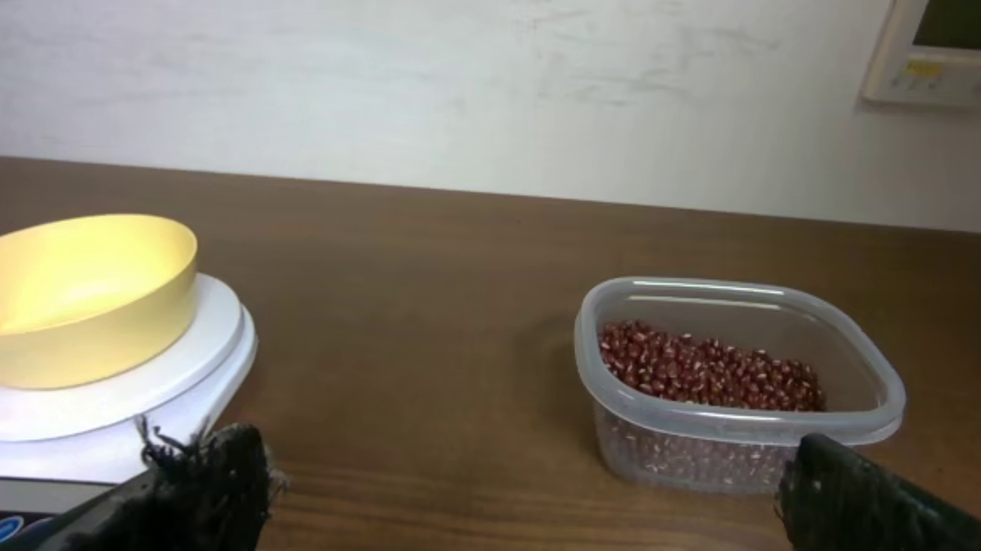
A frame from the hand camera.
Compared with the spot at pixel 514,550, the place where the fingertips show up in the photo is higher.
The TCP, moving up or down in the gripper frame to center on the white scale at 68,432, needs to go 0.115 m down.
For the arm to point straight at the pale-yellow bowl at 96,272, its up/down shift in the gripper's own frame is 0.075 m down.
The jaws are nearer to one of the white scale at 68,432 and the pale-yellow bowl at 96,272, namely the white scale.
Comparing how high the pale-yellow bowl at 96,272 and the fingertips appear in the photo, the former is higher.
